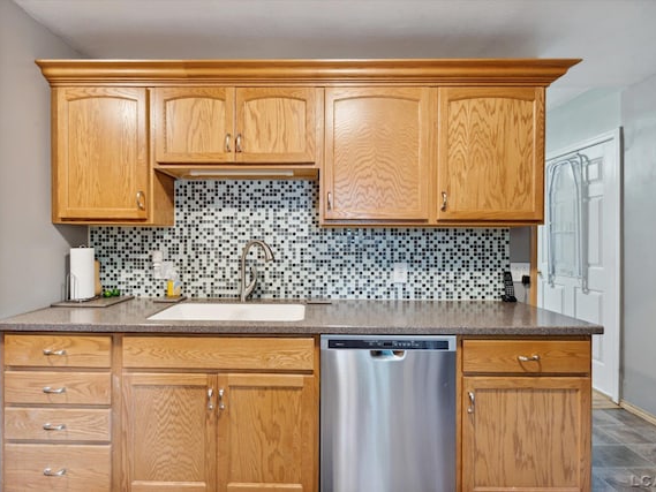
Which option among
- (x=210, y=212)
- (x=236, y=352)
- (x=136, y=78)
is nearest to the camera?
(x=236, y=352)

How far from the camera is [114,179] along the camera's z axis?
2124mm

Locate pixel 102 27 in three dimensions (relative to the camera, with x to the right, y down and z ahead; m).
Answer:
(-1.17, -1.14, 2.12)

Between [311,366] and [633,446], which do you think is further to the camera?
[633,446]

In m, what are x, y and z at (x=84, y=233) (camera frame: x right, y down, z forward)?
(-1.45, -0.08, 2.43)

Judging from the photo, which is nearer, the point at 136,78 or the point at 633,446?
the point at 136,78

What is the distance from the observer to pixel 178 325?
5.73ft

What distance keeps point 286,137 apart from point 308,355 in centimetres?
109

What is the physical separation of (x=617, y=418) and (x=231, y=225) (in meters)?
3.08

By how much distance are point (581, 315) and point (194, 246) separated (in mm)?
3348

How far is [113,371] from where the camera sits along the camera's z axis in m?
1.77

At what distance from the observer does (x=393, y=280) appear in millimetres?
2485

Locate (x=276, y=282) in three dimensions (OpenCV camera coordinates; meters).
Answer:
(-0.31, 0.22, 2.49)

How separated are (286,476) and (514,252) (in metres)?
1.77

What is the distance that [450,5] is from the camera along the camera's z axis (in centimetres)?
197

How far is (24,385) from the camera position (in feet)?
5.75

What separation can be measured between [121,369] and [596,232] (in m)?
3.66

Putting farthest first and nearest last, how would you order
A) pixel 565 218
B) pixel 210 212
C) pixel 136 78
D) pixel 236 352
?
pixel 565 218, pixel 210 212, pixel 136 78, pixel 236 352

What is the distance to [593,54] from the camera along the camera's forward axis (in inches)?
101

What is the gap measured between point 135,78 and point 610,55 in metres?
2.76

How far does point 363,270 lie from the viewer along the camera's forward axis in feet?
8.16

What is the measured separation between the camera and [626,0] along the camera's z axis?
6.55ft

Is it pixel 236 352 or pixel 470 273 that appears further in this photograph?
pixel 470 273
